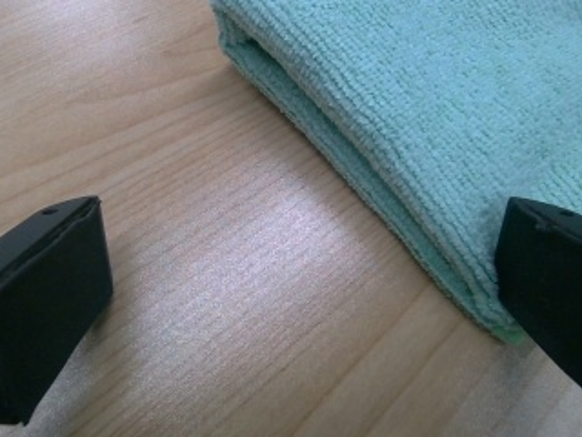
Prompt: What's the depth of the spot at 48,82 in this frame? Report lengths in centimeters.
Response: The camera is 11.6 cm from the spot at 48,82.

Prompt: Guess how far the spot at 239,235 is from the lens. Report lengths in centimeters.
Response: Close to 10.2 cm.

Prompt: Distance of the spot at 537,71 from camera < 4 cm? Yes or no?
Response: no

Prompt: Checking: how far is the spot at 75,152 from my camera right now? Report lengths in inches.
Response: It's roughly 4.2 in from the lens.

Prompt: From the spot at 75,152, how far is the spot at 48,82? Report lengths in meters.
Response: Approximately 0.028 m.

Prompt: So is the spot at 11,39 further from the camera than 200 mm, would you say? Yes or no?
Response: no

